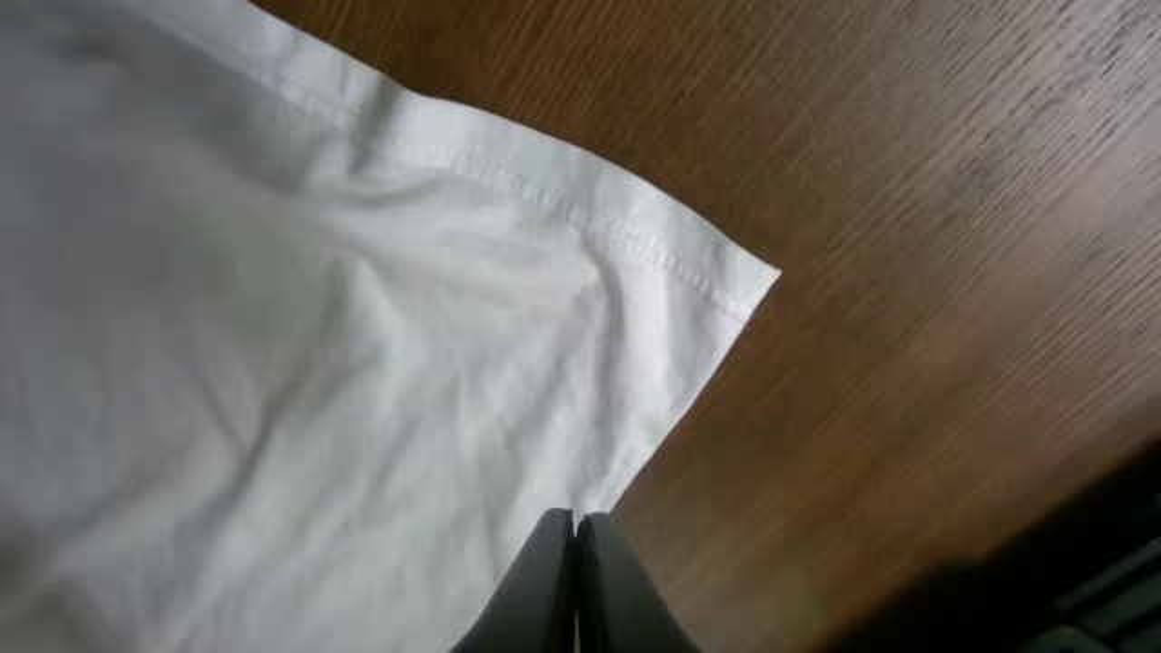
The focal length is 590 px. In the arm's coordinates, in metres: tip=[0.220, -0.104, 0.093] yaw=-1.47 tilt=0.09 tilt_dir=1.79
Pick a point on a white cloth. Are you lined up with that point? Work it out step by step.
White cloth: pixel (372, 320)
Going straight down, the gripper lands at: (606, 295)
Gap right in the image: about -0.080 m
Gap up in the image: about -0.012 m
Image right, in the arm's axes = (cos(yaw), sin(yaw)) = (cos(-1.47), sin(-1.47)) = (0.101, -0.995)
Image up, in the arm's axes = (-sin(yaw), cos(yaw)) = (0.995, 0.101)
Move = gap right * image right + gap up * image up = -0.080 * (0.101, -0.995) + (-0.012) * (0.995, 0.101) = (-0.020, 0.078) m
Goal = tip + move = (0.220, -0.104) + (-0.020, 0.078) = (0.200, -0.026) m
Distance to move = sqrt((-0.020)^2 + 0.078^2) = 0.081 m
Lined up (within 0.02 m)? 0.081 >= 0.02, so no
